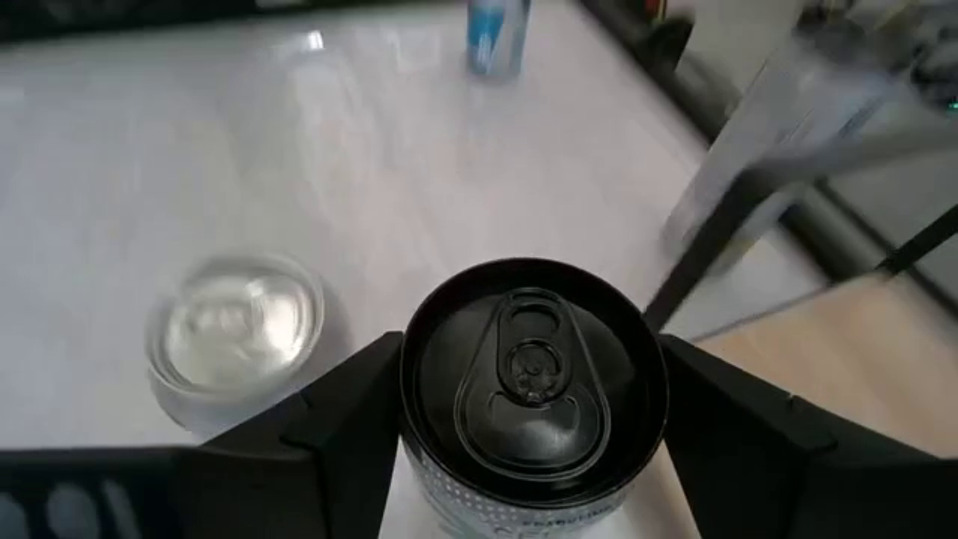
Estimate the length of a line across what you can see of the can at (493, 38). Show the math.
Real size ≈ 5.1 cm
Edges: (467, 38), (524, 38)
Size in the image = 524 − 467 = 57 px
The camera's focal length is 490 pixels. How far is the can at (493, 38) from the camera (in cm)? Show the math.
Distance from the camera = focal length × real size ÷ size in the image = 490 × 5.1 ÷ 57 = 43.8 cm
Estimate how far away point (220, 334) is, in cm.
16.2
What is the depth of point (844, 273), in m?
0.363
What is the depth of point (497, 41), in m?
0.417
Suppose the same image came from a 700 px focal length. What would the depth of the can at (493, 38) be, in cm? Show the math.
Distance from the camera = focal length × real size ÷ size in the image = 700 × 5.1 ÷ 57 = 62.6 cm
